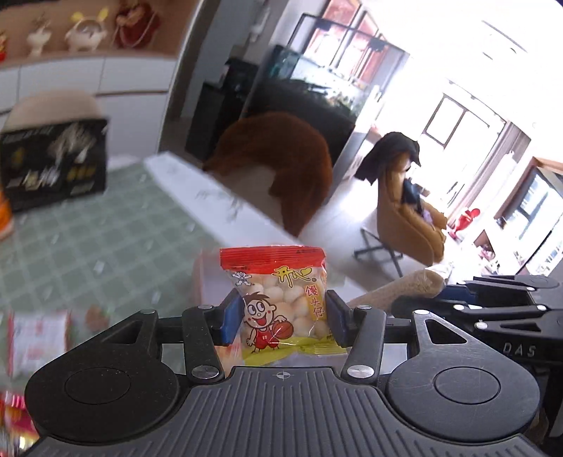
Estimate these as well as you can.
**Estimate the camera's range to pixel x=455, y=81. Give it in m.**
3.208m

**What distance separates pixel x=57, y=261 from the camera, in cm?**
29.8cm

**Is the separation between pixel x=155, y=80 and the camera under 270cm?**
Yes

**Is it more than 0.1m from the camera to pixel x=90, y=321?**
Yes

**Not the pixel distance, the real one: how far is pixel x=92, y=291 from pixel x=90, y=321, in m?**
0.050m

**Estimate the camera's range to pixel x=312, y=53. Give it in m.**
2.352m

